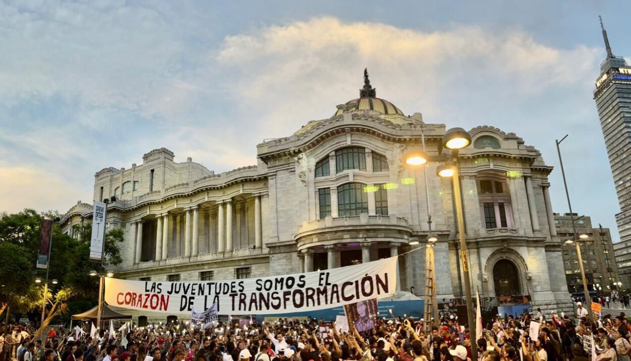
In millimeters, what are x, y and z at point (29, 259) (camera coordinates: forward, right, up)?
(42344, -26309, -7291)

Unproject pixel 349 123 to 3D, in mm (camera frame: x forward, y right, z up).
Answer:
(44031, 3260, 5457)

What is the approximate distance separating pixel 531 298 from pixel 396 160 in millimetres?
17807

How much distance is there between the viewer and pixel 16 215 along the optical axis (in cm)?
4519

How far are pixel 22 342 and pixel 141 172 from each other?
59.5m

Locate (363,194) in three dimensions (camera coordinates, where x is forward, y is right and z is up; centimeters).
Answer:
(4366, 452, -134)

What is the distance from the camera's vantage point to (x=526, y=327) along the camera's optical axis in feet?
68.1

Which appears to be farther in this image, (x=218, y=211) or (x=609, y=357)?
(x=218, y=211)

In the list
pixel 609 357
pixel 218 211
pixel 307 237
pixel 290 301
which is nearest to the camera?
pixel 609 357

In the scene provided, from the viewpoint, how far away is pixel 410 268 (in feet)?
136

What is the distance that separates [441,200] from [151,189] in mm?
49374

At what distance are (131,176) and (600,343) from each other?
251 feet

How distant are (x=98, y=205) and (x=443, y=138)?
30.0 m

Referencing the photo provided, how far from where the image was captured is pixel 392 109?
63125 mm

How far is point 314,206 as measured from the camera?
44656 mm

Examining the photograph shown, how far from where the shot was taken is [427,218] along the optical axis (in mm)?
43188

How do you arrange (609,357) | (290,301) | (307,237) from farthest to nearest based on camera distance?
(307,237)
(290,301)
(609,357)

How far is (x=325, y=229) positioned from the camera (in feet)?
130

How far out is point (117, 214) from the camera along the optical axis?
6606cm

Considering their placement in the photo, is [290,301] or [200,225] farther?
[200,225]

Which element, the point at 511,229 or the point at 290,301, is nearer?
the point at 290,301

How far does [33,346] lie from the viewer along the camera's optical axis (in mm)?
19734

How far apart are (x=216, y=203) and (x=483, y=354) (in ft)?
164
